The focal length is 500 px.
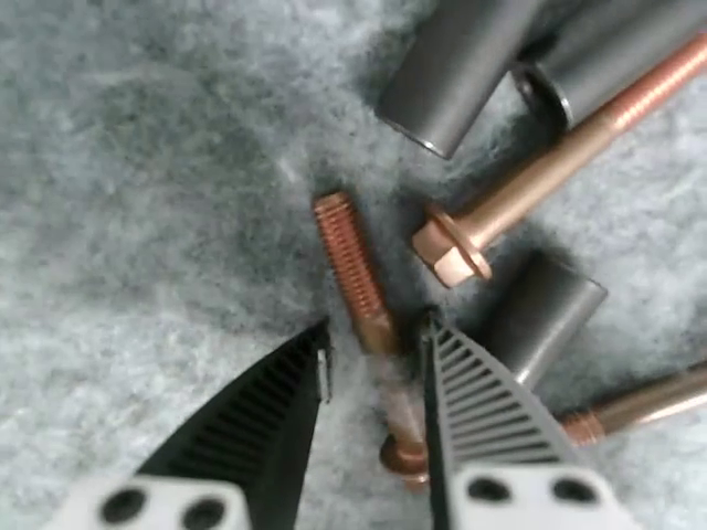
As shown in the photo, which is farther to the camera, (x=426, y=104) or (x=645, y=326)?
(x=645, y=326)

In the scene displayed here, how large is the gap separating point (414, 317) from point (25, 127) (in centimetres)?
9.5

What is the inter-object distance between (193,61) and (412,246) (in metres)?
0.06

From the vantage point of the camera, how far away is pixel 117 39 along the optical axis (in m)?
0.10

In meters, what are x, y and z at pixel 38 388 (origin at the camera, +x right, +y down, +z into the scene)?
(-0.078, 0.030, 0.123)

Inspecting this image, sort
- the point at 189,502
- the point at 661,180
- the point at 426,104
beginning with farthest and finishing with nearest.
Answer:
the point at 661,180 > the point at 426,104 > the point at 189,502

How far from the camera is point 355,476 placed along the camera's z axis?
0.456 feet

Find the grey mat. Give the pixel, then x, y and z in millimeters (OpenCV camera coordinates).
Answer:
(145, 177), at (-45, -19, 109)

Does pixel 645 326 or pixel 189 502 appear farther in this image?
pixel 645 326

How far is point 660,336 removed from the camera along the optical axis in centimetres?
13.0

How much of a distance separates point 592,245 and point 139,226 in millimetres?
106

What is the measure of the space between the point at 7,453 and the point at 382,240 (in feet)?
0.37

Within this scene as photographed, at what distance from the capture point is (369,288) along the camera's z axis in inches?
4.52

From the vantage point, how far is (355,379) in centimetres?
12.9

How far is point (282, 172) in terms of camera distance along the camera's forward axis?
0.11m

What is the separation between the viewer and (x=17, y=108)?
0.10m

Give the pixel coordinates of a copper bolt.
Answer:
(350, 266)

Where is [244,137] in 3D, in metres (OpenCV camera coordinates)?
(-0.024, -0.028, 0.108)

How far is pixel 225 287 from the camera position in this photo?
0.12 meters
